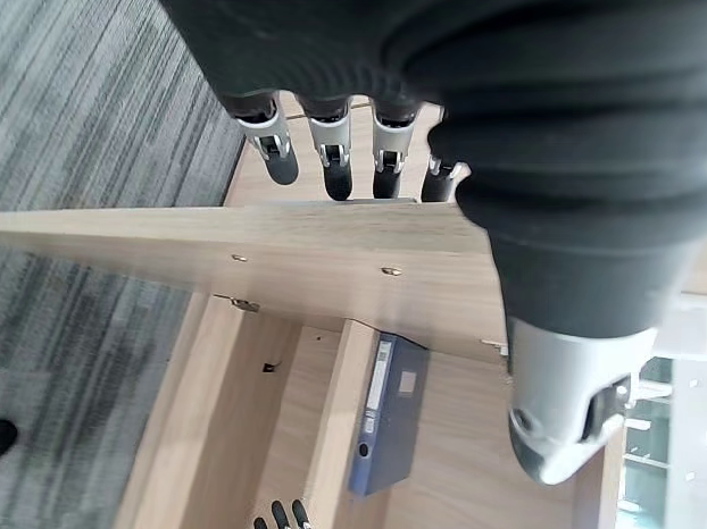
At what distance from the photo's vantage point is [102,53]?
0.694 meters

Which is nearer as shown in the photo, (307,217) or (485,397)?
(307,217)

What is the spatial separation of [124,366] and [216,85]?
799 mm

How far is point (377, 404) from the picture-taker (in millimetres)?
579

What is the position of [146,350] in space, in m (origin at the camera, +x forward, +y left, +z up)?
(0.752, 0.434, -0.181)

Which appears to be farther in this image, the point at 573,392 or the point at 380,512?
the point at 380,512

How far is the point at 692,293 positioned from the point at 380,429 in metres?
0.547

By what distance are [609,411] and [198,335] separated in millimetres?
818

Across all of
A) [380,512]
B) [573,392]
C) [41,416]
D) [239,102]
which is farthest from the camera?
[380,512]

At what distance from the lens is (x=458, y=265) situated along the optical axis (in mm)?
110

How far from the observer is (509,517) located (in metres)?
0.627

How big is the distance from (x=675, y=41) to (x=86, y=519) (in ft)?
3.191

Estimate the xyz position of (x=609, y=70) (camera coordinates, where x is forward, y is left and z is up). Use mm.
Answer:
(41, -29, 22)

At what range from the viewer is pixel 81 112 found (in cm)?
66.4

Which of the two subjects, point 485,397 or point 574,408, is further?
point 485,397

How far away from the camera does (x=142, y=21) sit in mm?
752

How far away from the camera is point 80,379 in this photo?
654mm

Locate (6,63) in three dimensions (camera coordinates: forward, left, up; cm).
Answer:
(57.8, 54.3, 31.5)

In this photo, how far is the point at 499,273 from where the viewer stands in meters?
0.066

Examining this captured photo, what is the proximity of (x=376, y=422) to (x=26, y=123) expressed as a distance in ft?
2.461

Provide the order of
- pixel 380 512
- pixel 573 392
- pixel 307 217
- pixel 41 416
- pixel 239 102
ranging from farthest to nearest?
pixel 380 512 > pixel 41 416 > pixel 307 217 > pixel 239 102 > pixel 573 392

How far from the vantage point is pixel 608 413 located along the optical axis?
2.57 inches

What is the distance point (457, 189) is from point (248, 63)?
0.049m
